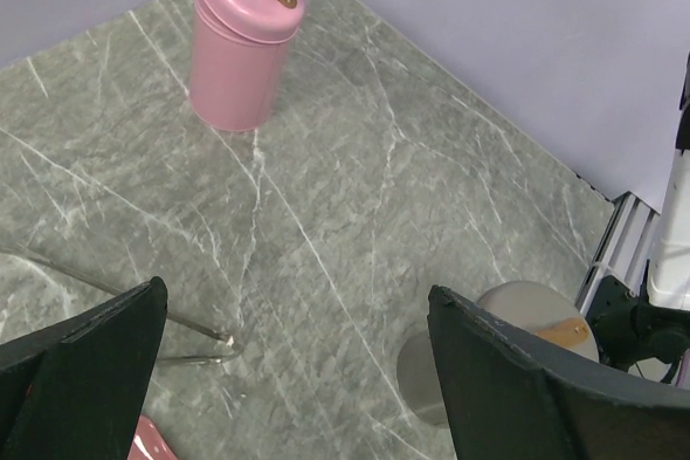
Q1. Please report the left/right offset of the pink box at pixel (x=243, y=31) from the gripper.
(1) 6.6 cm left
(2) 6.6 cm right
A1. 1

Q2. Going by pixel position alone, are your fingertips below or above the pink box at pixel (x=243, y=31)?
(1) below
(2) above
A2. 1

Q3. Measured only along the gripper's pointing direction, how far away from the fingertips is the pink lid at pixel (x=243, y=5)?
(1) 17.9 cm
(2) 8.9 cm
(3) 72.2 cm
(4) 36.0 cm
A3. 4

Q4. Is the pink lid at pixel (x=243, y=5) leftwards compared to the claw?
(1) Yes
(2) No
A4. 1

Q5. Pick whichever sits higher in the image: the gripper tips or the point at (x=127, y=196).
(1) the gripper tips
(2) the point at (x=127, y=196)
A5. 2

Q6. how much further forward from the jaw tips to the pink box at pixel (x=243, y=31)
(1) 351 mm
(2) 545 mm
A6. 1

